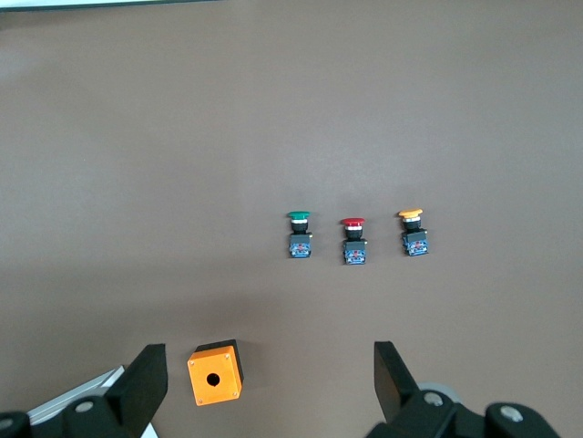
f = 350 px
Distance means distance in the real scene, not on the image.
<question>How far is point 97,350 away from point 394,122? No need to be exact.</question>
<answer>0.67 meters</answer>
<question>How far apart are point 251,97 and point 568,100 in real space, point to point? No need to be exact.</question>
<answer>0.55 meters</answer>
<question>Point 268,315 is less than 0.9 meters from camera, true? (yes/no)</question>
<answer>yes</answer>
